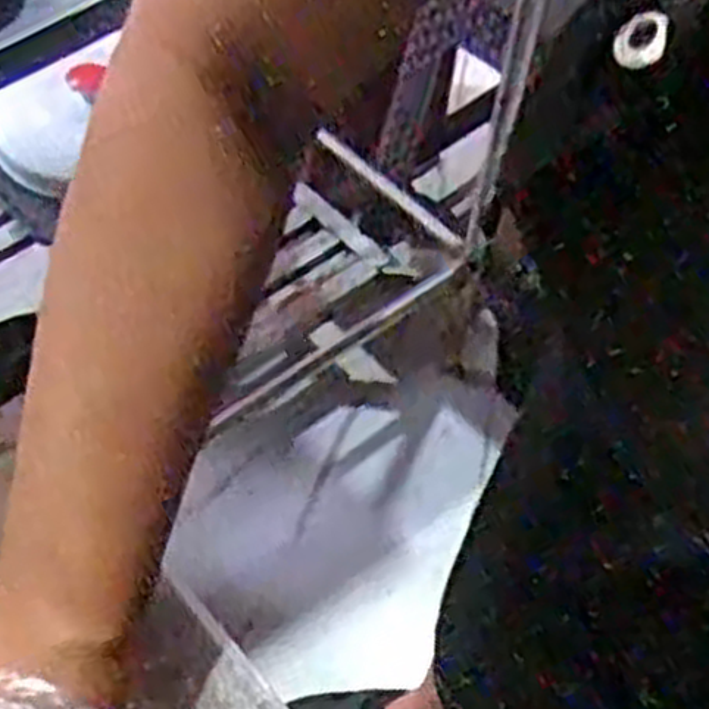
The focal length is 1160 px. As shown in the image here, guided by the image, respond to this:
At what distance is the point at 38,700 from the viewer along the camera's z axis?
335mm

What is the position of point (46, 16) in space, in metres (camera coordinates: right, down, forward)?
(-0.184, -0.201, 0.687)

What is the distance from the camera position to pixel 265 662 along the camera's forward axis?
4.213 feet

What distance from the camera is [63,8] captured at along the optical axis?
0.694m

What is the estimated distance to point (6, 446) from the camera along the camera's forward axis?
17.78 inches

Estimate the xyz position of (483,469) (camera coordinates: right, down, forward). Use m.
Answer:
(0.156, 0.144, 1.453)

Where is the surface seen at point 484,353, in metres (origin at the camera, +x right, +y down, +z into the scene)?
(0.164, 0.001, 1.531)

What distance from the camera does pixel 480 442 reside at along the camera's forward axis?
4.833 ft

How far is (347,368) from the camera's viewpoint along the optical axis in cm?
145.7

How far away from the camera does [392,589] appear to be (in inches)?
53.42

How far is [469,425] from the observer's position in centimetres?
148.3

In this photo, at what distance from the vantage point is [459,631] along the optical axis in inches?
34.15
